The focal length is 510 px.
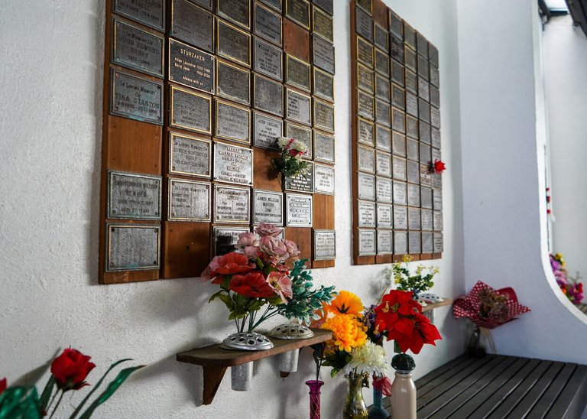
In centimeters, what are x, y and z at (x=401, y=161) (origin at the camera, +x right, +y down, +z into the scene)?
(60, -27, 284)

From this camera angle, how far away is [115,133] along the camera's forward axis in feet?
4.47

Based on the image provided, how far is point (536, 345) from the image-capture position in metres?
3.38

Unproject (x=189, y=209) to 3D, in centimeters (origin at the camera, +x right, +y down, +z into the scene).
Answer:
(-32, 0, 155)

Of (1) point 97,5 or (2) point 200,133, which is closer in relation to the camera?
(1) point 97,5

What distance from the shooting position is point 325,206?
2.19 meters

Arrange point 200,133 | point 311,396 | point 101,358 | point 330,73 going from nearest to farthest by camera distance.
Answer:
point 101,358, point 200,133, point 311,396, point 330,73

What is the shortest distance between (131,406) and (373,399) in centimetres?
123

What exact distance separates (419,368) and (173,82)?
2.15 metres

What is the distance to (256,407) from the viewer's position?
5.87 feet

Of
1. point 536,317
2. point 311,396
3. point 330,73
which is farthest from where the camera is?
point 536,317

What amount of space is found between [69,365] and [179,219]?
0.56 m

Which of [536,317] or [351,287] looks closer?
[351,287]

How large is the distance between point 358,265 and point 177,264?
1.09 metres

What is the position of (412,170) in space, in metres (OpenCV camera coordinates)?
(0.69, -0.23, 2.96)

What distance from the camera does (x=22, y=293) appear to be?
45.8 inches

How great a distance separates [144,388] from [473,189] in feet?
9.53

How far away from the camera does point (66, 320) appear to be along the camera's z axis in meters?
1.24

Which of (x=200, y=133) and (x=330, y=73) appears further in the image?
(x=330, y=73)

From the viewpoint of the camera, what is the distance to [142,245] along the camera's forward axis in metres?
1.42

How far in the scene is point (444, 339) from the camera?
10.6 ft

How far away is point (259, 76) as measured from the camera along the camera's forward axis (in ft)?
6.12

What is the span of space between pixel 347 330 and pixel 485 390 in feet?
4.10
